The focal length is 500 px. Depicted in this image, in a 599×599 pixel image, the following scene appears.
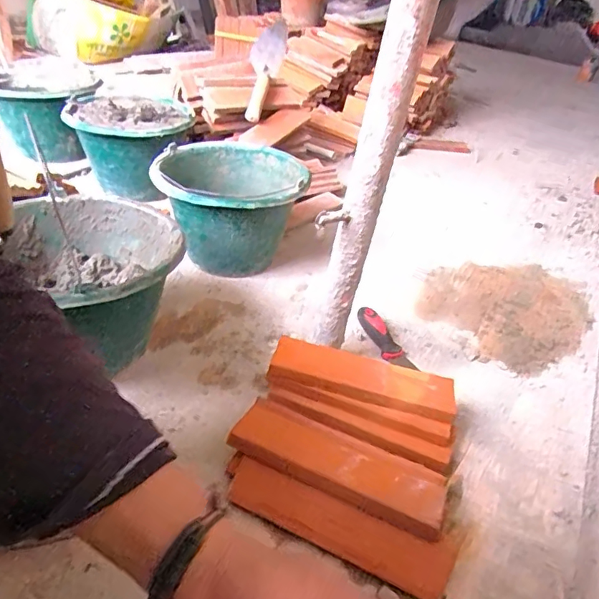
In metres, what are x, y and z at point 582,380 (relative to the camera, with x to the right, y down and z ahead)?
(0.430, 0.122, 0.755)

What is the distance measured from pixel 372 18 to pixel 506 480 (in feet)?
5.280

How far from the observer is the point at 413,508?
1.591 ft

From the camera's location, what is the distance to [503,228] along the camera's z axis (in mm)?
1171

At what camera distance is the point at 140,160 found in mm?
984

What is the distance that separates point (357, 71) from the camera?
5.883ft

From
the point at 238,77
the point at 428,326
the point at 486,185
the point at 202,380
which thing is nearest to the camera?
the point at 202,380

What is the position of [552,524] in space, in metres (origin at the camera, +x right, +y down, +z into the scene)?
(0.283, 0.251, 0.556)

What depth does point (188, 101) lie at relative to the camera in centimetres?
120.9

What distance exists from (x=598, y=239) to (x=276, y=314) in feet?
2.731

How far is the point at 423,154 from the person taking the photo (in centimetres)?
164.0

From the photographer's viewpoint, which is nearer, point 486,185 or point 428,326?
point 428,326

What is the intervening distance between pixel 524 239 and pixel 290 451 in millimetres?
870

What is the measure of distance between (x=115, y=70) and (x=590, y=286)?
6.466ft

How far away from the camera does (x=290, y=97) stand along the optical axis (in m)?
1.219

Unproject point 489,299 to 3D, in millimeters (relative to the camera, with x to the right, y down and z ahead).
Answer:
(358, 1, 936)

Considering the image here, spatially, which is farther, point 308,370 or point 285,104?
point 285,104

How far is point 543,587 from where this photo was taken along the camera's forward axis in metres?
0.496

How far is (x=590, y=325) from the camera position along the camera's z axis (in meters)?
0.891

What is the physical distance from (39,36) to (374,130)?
6.969 ft

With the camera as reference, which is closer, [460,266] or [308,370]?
[308,370]

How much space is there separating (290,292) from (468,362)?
0.318m

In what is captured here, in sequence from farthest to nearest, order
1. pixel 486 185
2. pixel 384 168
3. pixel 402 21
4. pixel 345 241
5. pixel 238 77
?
pixel 486 185 > pixel 238 77 > pixel 345 241 > pixel 384 168 > pixel 402 21
